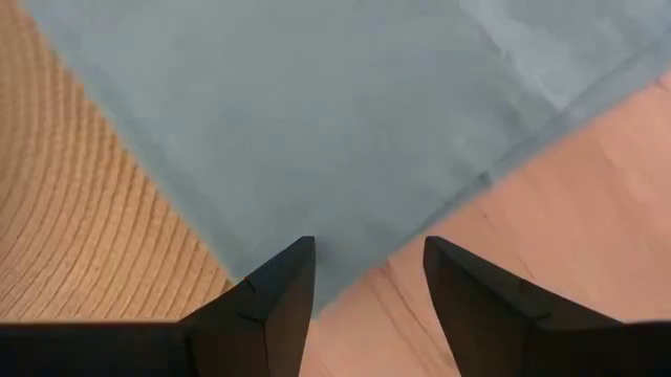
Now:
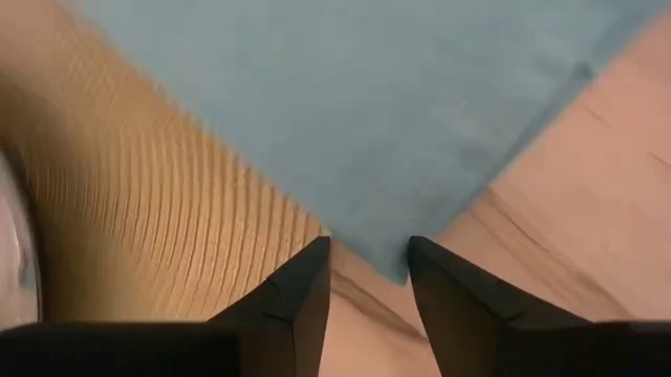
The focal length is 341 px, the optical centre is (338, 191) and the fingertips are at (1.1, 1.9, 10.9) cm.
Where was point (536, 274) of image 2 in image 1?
[415, 353]
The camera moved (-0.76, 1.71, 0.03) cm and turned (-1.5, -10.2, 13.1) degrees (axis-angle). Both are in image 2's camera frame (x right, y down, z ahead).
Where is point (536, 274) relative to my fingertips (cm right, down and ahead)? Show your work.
Same point in image 1: (415, 353)
Lens distortion: small
Corrected for the turn = (415, 353) rotated by (1.5, 10.2, -13.1) degrees = (517, 323)
Shift in y = 323 - 274 = 49 px
Pixels from centre = 323 - 191 = 132 px
Depth = (focal length × move down - pixels from centre × move ahead) / shift = (341 × 1.71 - 132 × 0.03) / 49 = (583.11 - 3.96) / 49 = 579.15 / 49 = 11.8 cm
Right of the camera = (x - centre x) × depth / focal length = (536 - 338) × 11.8 / 341 = 6.9 cm
Down from the camera = (y - centre y) × depth / focal length = (274 - 191) × 11.8 / 341 = 2.9 cm
From the fingertips = (right, down, depth) - fingertips = (6.9, 2.9, 11.8) - (1.1, 1.9, 10.9) = (5.8, 1.0, 0.9) cm
Would closing now pinch that exact spot? no
